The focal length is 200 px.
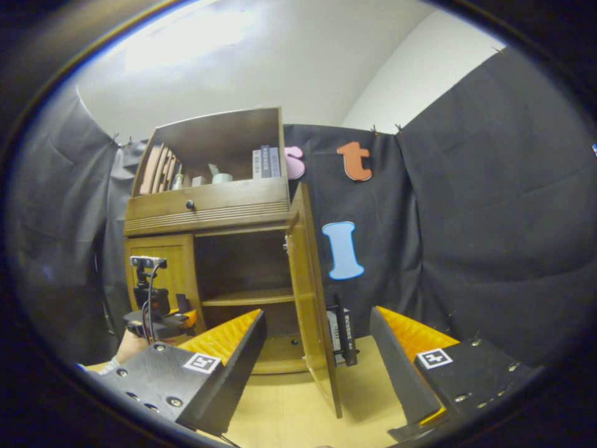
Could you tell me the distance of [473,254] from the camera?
1.780ft

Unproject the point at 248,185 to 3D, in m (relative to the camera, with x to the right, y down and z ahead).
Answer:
(-0.138, -0.120, 0.526)

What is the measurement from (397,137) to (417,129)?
0.631ft

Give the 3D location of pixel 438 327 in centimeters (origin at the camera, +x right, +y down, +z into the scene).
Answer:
(66.0, 56.6, 65.7)

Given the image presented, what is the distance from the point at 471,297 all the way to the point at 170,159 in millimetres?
1458

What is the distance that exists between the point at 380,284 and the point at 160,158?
1161 millimetres

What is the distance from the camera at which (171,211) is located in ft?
1.565

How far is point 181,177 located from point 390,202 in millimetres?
970

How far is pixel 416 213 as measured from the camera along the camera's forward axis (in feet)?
2.859

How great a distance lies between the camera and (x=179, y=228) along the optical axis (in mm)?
466

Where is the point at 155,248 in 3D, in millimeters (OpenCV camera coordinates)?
(-401, 73, 450)

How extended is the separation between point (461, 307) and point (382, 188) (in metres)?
0.756

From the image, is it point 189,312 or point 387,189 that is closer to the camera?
point 189,312

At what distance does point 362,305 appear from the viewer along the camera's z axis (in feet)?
2.553

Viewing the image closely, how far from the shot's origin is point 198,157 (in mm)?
865

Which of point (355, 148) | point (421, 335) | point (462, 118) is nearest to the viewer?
point (421, 335)

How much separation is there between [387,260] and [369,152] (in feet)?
2.289

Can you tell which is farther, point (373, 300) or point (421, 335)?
point (373, 300)

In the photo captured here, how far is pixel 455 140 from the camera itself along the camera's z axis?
62.6cm

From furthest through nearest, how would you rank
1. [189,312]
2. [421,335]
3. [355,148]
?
[355,148] > [189,312] > [421,335]

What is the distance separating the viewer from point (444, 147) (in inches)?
27.50

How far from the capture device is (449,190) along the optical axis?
0.688 m

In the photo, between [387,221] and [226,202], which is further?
[387,221]
